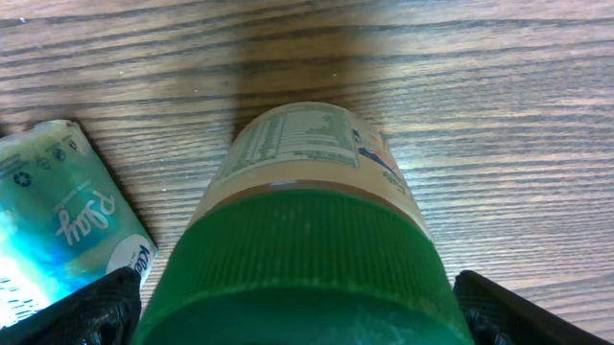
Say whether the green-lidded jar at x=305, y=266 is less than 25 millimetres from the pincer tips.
No
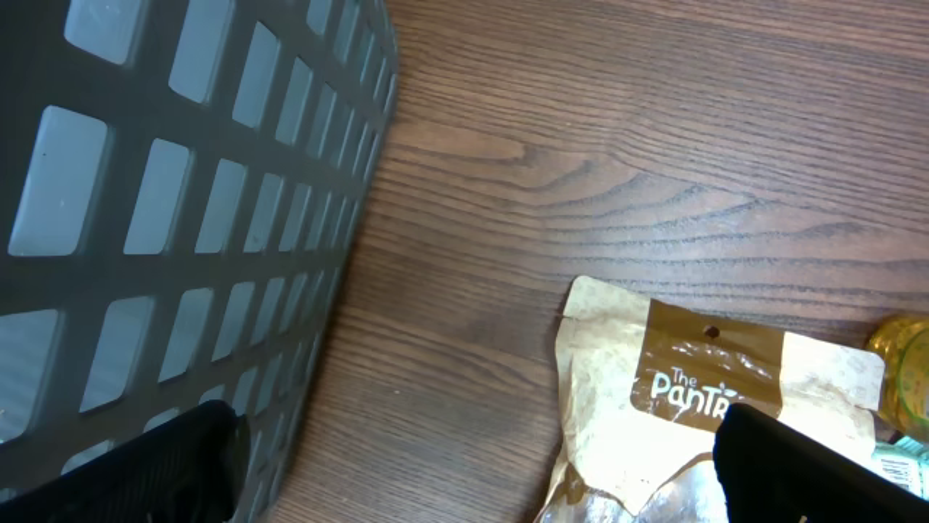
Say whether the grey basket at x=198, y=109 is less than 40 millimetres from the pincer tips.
No
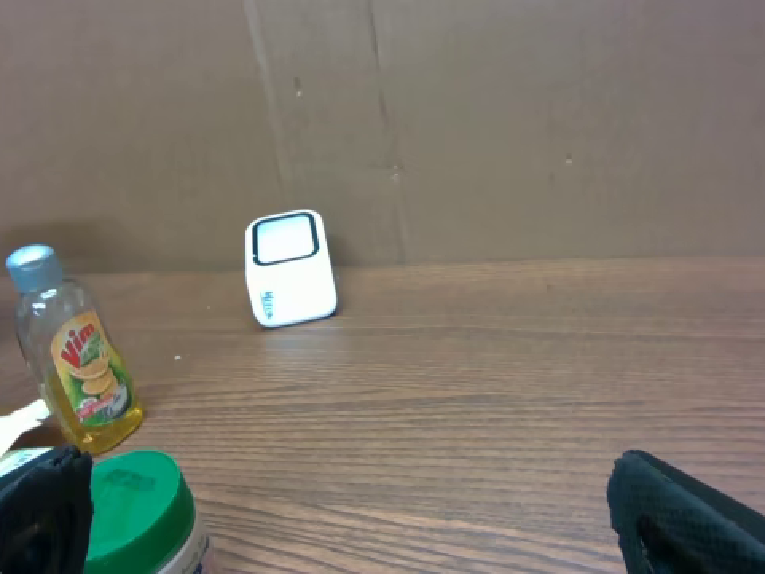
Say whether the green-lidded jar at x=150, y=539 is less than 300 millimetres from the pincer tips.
Yes
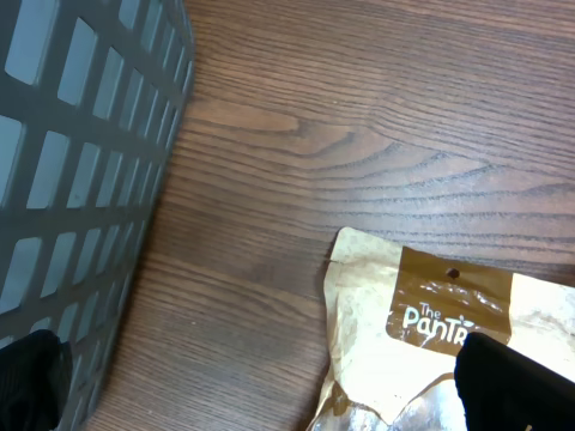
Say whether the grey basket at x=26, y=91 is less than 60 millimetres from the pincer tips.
No
